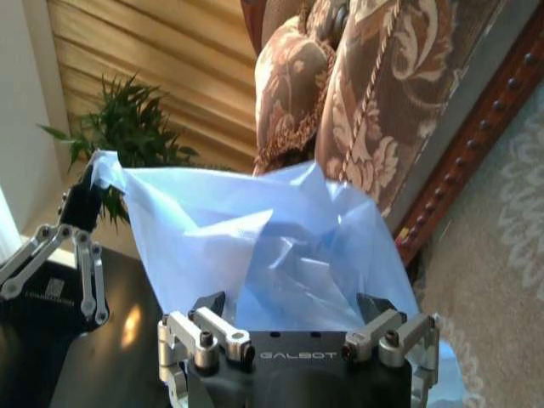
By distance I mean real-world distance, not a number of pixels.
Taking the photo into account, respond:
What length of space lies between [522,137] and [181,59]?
7.208 ft

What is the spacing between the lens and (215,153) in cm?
263.5

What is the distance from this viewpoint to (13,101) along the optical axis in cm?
208.5

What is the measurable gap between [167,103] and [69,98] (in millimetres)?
971

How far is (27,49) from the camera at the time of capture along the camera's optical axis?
2087 millimetres

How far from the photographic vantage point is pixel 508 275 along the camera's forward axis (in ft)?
2.083

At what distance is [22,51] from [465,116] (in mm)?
2822

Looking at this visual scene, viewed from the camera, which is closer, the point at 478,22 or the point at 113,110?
the point at 478,22

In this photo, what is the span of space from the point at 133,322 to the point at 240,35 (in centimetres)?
180.3

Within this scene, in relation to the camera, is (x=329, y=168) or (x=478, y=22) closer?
(x=478, y=22)

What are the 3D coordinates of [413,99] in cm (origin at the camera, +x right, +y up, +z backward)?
(28.2, 16.8, -55.9)

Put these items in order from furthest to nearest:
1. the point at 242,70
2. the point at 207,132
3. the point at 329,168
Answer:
the point at 207,132
the point at 242,70
the point at 329,168

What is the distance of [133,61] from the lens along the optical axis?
225.7 cm

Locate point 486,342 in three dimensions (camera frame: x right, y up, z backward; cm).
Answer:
(50.3, -23.6, -65.0)

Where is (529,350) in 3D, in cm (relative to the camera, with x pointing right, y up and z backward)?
(51.7, -21.5, -55.9)

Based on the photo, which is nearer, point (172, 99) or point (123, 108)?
point (123, 108)

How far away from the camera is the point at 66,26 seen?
7.176 ft

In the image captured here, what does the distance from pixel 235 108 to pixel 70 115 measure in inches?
64.03

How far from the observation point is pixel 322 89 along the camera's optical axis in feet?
2.574

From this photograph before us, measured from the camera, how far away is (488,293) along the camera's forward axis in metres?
0.675

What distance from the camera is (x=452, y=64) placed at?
0.514 meters

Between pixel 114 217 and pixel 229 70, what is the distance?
1.215 m

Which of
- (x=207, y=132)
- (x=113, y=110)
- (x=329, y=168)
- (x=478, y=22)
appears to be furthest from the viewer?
(x=207, y=132)
